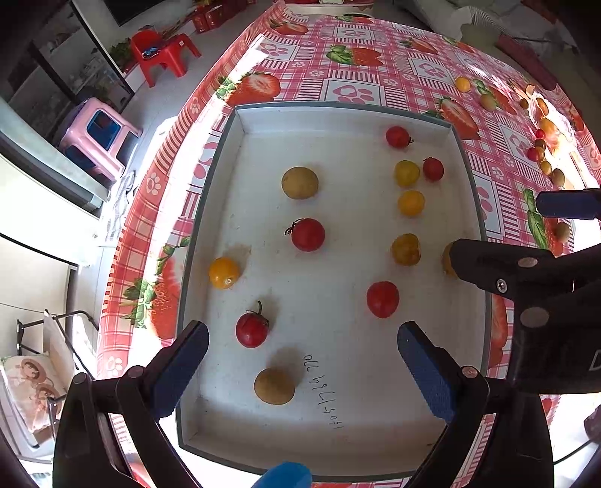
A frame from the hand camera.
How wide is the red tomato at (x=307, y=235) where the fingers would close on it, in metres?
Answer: Approximately 0.024 metres
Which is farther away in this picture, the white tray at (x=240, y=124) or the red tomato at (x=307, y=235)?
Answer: The white tray
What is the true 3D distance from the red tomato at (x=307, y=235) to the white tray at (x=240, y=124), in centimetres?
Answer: Approximately 13.8 centimetres
